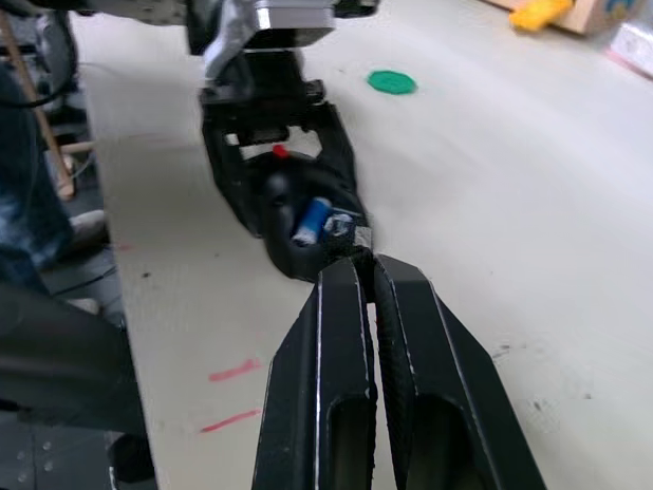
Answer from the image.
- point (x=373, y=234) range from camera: 24.9 centimetres
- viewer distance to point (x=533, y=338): 20.3 centimetres
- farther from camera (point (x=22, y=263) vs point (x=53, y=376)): point (x=22, y=263)
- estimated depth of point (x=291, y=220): 22.0 centimetres
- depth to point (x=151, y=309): 19.6 centimetres
